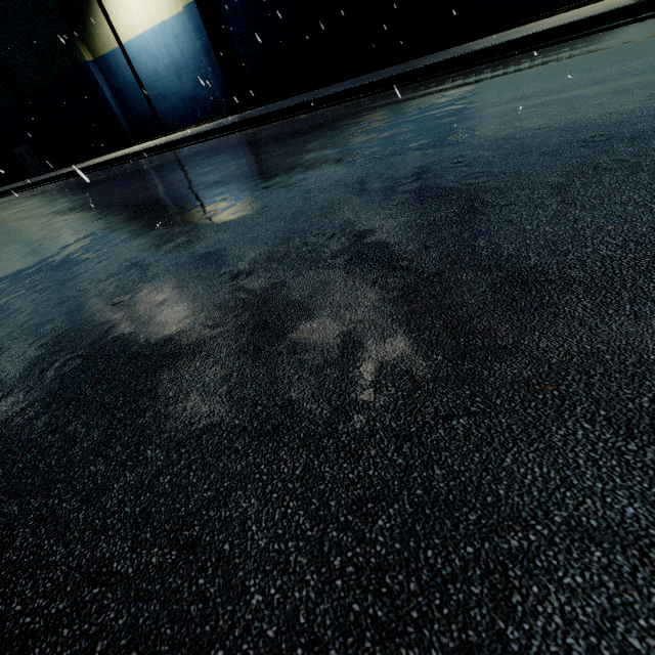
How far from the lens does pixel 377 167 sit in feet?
10.3

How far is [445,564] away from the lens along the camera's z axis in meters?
0.68

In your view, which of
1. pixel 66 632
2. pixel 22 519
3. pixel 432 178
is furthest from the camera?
pixel 432 178

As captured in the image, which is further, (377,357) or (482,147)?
(482,147)

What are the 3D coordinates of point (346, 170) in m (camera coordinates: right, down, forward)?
(0.19, -1.62, 3.37)

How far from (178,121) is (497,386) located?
91.1 feet

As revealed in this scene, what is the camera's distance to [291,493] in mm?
880

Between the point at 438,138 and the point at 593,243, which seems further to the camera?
the point at 438,138

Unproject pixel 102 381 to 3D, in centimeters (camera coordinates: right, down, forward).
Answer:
(-106, 25, 154)

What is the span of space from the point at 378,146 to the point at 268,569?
413 cm

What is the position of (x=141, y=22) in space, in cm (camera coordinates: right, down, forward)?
(-1080, -1777, 1905)

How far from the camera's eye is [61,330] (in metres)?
2.12

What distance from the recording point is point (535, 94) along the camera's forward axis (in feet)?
12.4

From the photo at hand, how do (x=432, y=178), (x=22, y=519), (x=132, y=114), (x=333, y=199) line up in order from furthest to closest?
1. (x=132, y=114)
2. (x=333, y=199)
3. (x=432, y=178)
4. (x=22, y=519)

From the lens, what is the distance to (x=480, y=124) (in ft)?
11.1

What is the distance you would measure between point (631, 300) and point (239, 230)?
2.51m

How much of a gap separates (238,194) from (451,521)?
386 centimetres

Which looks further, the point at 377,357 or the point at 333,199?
the point at 333,199

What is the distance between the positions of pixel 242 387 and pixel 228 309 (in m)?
0.63

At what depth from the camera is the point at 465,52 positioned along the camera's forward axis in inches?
311

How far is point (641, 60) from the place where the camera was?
3695 millimetres

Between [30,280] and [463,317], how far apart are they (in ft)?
13.3

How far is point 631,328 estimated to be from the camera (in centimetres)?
100
